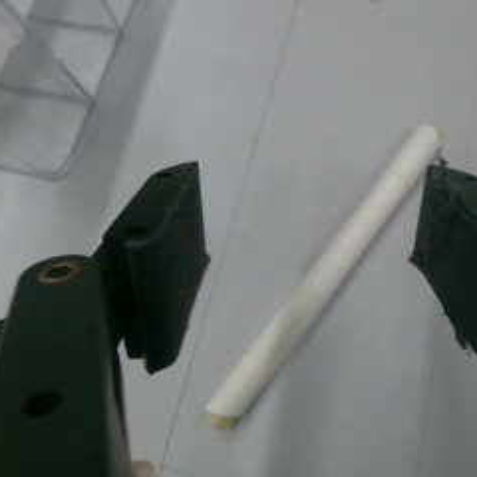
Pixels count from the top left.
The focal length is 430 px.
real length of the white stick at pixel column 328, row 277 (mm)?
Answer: 147
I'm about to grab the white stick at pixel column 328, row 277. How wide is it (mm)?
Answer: 13
